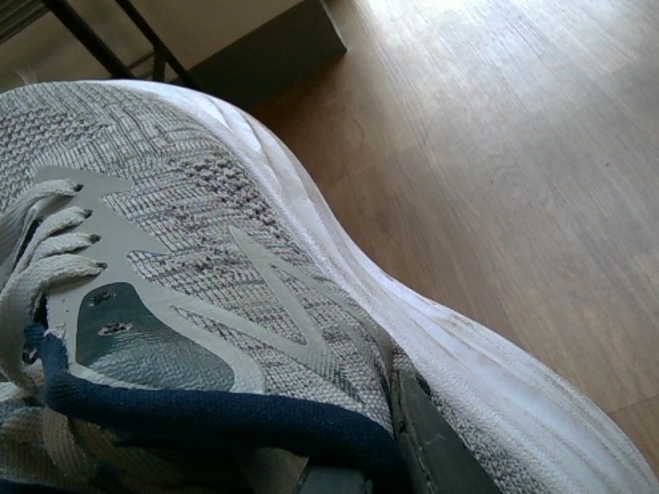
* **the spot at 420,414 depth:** 7.9 centimeters
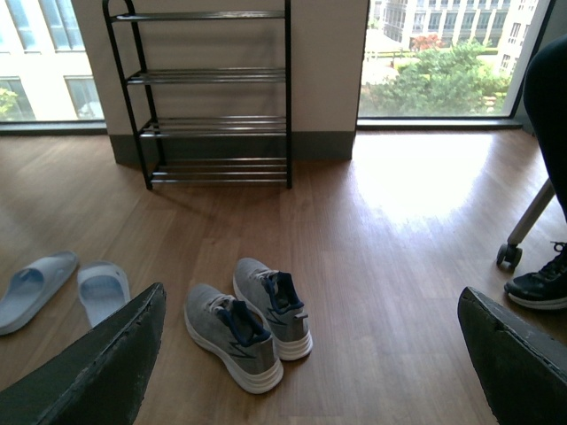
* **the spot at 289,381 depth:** 63.2 centimeters
